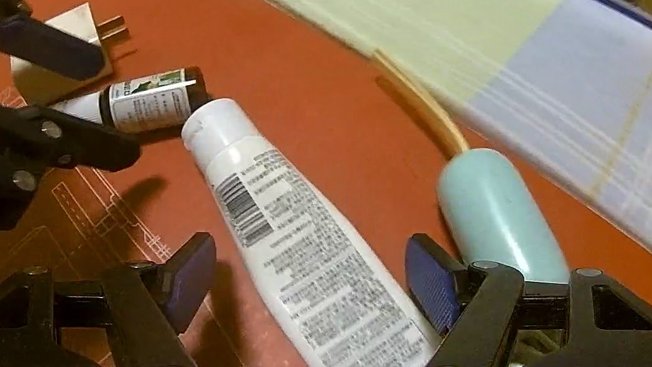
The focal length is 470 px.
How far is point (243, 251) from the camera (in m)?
0.161
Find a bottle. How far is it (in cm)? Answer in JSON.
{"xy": [150, 99], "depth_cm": 19.3}
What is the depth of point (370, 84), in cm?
22.0
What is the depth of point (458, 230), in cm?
16.1
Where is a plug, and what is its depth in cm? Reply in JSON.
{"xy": [84, 22], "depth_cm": 22.1}
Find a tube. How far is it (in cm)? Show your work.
Pixel: (261, 192)
Opposite edges: (253, 284), (343, 215)
Size in pixels = √((343 - 253)² + (284 - 215)²) = 113 px
Physical size ≈ 4.0 cm
Depth = focal length · physical size / size in pixels = 470 · 4.0 / 113 = 16.6 cm
